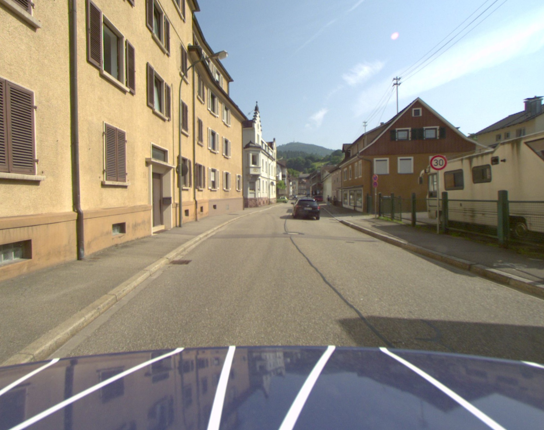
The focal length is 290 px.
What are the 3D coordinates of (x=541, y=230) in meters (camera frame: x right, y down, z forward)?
(7.35, 0.38, 9.33)

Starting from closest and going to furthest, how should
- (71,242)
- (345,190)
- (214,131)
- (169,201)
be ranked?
(71,242) < (169,201) < (214,131) < (345,190)

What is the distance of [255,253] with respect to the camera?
872 centimetres

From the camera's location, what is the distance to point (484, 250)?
30.8ft

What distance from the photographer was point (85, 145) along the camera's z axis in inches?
247

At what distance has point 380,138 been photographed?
2660cm

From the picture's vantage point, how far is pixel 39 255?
494 centimetres

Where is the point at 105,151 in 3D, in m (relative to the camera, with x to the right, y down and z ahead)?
(-4.43, -1.68, 7.17)

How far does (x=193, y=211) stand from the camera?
633 inches

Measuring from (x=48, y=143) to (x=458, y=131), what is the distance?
28.8 metres

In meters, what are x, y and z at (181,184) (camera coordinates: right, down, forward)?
(-4.24, -1.39, 13.01)

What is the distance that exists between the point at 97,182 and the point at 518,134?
44563 millimetres

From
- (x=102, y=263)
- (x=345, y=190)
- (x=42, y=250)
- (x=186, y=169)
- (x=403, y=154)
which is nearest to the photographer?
(x=42, y=250)

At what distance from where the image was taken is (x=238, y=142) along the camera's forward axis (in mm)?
28575

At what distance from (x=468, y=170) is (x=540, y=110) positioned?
31.5m

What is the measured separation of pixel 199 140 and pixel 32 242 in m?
13.8

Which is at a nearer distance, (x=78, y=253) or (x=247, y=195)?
(x=78, y=253)

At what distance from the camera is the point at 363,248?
1027 cm

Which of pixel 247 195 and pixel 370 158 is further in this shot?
pixel 247 195

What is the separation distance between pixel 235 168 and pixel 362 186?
38.2 feet

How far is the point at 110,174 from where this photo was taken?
7416 mm

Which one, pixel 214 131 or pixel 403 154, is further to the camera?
pixel 403 154

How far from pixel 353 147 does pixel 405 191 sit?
458 inches
